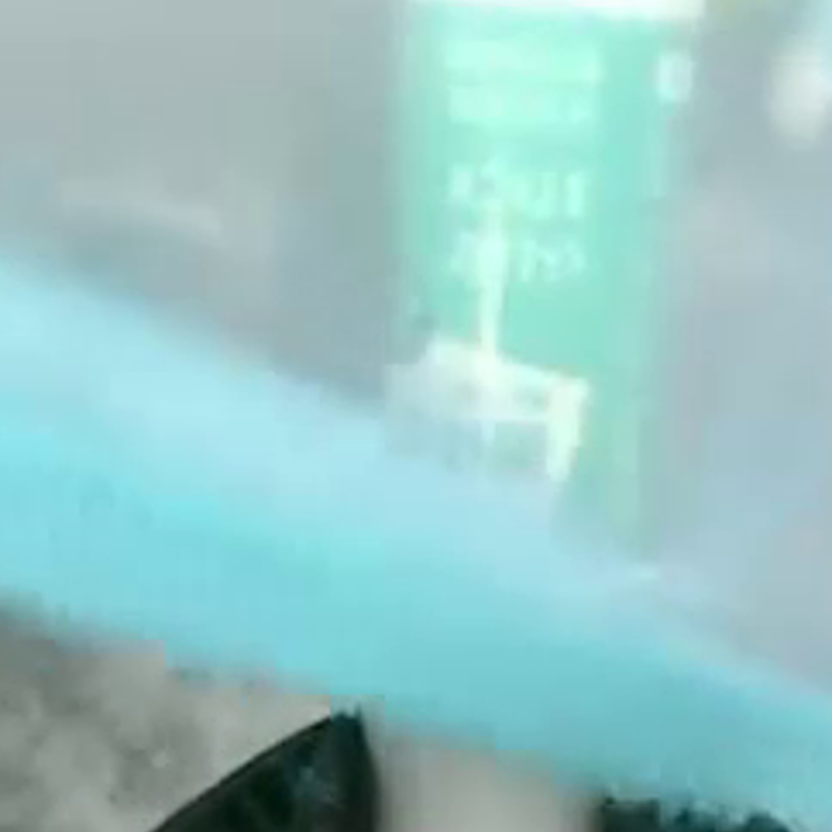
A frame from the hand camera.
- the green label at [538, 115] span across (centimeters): 2
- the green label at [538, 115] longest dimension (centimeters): 3
